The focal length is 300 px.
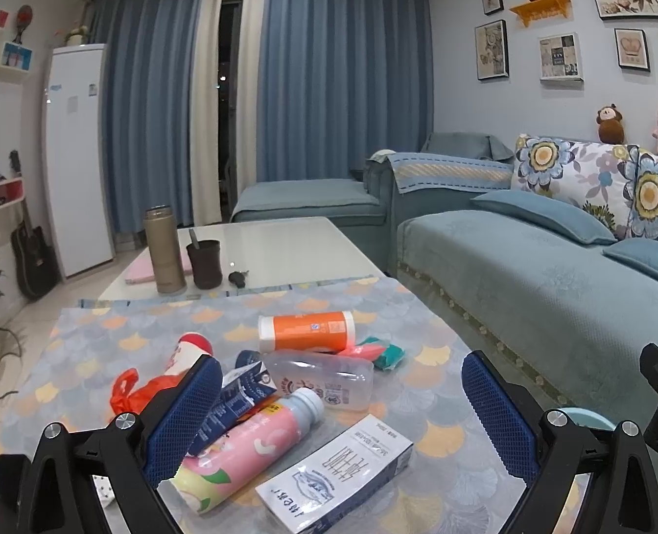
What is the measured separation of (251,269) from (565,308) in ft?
2.415

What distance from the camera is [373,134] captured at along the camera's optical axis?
7.616 ft

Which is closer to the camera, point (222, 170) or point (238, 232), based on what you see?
point (238, 232)

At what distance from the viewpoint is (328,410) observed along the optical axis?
0.313 m

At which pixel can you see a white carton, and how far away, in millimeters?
[338, 478], 199 millimeters

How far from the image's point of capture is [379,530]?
173 millimetres

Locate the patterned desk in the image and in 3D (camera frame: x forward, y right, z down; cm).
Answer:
(441, 370), at (36.6, 14.9, 13.8)

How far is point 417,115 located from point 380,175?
54.38 inches

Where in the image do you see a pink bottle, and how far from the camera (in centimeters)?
[245,448], 21.5 centimeters

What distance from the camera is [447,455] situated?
0.791ft

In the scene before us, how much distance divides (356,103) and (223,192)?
1.318m

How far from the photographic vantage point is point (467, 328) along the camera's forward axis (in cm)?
85.6

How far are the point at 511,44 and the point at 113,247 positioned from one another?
3187 mm

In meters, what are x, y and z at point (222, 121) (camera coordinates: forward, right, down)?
(2.153, -0.879, -1.192)

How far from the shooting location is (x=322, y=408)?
0.932 feet

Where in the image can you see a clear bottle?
[321, 380]

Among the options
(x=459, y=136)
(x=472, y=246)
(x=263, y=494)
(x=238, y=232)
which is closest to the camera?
(x=263, y=494)

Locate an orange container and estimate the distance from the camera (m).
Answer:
(306, 331), 0.350 m

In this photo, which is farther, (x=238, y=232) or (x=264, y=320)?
(x=238, y=232)

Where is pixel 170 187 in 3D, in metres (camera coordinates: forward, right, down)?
(2.094, -1.261, -0.634)

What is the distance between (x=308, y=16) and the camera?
6.026ft

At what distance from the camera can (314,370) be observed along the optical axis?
309 millimetres
